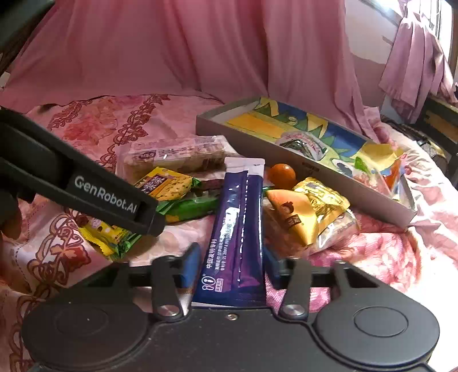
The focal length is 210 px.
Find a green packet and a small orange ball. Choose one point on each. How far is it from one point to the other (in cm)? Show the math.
Green packet: pixel (189, 207), depth ≈ 19.2 cm
Small orange ball: pixel (282, 174), depth ≈ 24.7 cm
Gap across the image ≈ 10.5 cm
Depth gap = 24.7 - 19.2 = 5.5 cm
Total distance = √(gap across the image² + depth gap²) = √(10.5² + 5.5²) = 11.9 cm
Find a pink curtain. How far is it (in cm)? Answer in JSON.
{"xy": [200, 43], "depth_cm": 45.4}
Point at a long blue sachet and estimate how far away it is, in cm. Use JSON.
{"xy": [235, 229], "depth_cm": 14.1}
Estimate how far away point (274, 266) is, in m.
0.100
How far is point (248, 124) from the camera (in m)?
0.399
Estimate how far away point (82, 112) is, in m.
0.325
